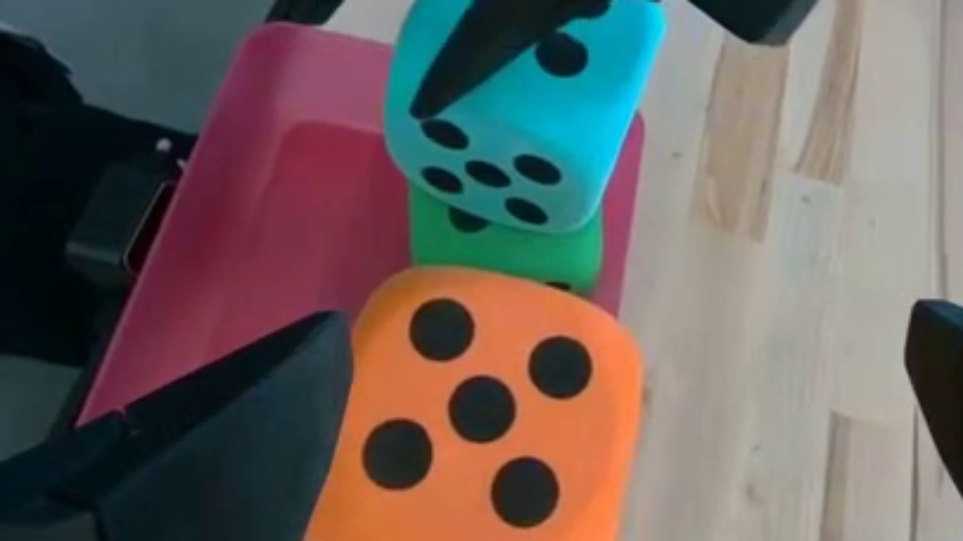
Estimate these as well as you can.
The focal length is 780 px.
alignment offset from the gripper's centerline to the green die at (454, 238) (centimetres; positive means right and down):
(-5.8, 5.7)
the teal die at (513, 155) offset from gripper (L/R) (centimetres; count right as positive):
-3.1
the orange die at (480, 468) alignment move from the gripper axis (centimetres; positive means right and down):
(-3.4, 6.8)
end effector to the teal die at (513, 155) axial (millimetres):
147
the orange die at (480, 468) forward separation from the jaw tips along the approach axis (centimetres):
6.0
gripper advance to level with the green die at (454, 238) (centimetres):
18.4
